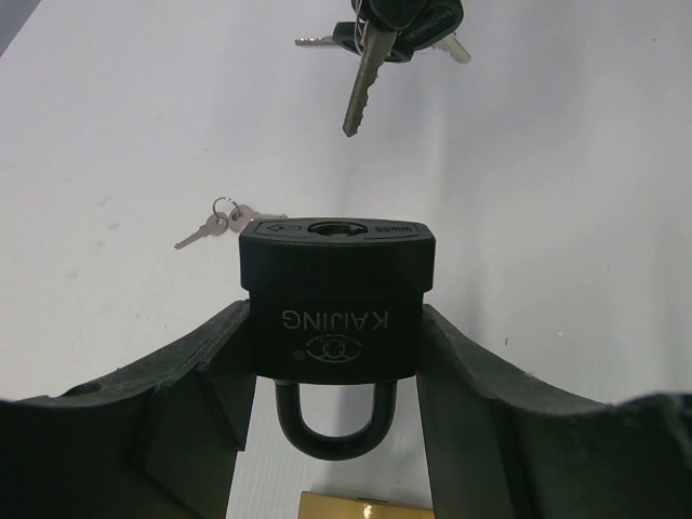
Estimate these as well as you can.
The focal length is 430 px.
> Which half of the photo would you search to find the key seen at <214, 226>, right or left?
left
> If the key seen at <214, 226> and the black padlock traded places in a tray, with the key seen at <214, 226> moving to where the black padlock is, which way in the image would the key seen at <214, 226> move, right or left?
right
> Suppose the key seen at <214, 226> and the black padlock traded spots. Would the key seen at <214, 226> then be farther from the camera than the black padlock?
no
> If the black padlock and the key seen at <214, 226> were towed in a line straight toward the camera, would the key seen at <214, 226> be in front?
no
